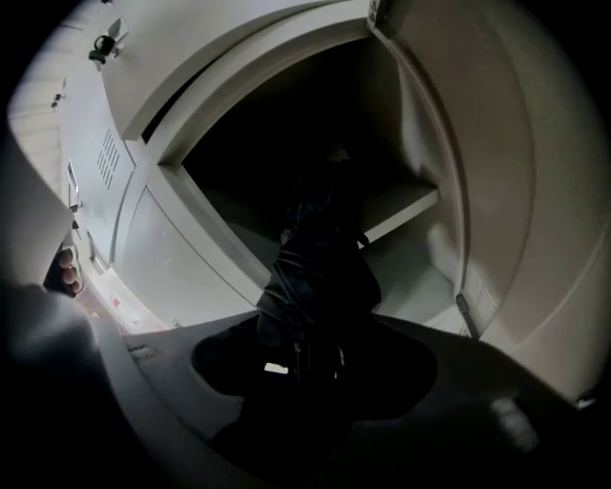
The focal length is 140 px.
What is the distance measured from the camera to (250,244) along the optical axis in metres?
0.231

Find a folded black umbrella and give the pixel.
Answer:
[320, 267]

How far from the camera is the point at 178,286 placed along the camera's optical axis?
16.3cm

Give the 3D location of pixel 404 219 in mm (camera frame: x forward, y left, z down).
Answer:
(174, -132, -31)

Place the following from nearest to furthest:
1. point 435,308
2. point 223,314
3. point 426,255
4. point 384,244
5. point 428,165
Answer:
point 428,165 → point 223,314 → point 435,308 → point 426,255 → point 384,244

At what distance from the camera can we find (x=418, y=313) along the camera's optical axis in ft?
0.767

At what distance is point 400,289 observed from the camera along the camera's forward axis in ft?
0.965

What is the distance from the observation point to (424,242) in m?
0.274

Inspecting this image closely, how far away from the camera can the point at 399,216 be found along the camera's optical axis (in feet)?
0.567

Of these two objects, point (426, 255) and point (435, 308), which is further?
point (426, 255)

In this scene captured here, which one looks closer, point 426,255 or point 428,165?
point 428,165

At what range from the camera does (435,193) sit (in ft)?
0.511

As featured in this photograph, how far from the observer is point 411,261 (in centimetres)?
31.9

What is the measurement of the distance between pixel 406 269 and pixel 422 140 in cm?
28.8

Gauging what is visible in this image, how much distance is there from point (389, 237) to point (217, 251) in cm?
43.9

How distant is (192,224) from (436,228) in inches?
14.02

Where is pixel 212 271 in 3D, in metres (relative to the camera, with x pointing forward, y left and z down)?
(0.148, 0.109, 0.034)

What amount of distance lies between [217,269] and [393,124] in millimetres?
309
